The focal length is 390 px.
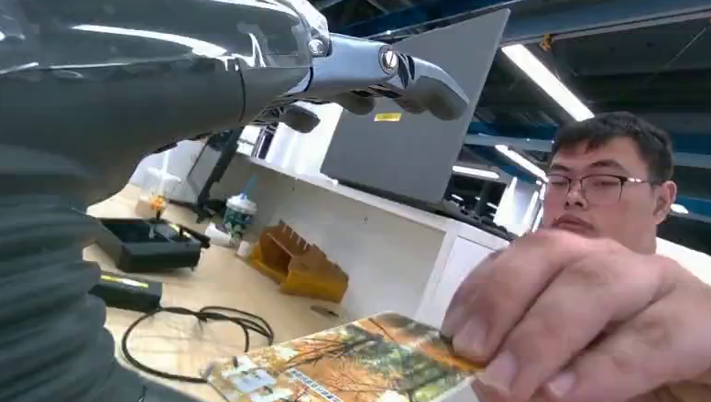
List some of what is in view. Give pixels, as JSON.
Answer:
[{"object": "card", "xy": [339, 374]}]

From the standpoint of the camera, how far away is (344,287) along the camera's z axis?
0.870 metres

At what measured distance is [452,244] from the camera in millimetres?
446

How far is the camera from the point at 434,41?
22.09 inches

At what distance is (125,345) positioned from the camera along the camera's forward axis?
0.438 meters

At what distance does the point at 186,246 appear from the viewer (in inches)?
28.69
